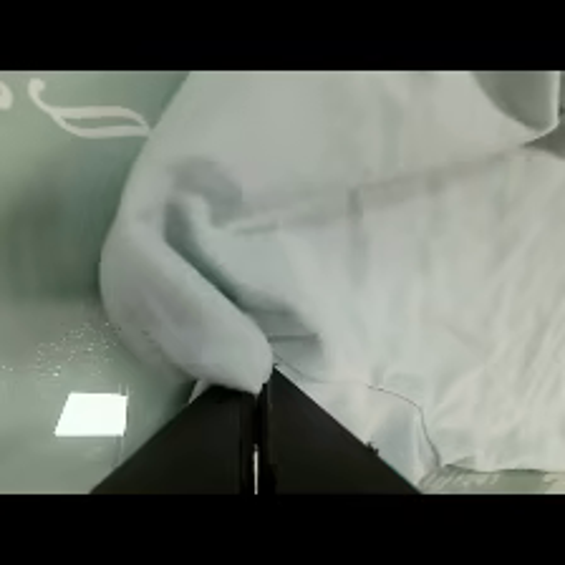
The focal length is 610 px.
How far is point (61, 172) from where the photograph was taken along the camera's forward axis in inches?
5.51

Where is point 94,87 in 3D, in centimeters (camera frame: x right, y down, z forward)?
(-3.8, -4.6, 13.6)

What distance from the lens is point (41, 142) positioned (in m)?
0.14

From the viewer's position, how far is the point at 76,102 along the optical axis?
0.14 m

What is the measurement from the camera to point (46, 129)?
134 millimetres

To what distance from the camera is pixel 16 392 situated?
0.519 ft

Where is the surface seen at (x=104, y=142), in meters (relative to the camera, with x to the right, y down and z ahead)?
(-0.037, -0.035, 0.142)

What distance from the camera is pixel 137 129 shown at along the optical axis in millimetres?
145

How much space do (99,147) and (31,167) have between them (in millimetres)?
16

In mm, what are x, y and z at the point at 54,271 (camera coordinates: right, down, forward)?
(-51, -5, 149)

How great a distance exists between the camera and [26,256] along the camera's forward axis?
144mm

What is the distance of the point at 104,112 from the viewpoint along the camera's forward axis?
0.457 ft

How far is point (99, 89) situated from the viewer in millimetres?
137

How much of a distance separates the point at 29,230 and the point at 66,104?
0.03 meters

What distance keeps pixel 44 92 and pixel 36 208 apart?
26 millimetres
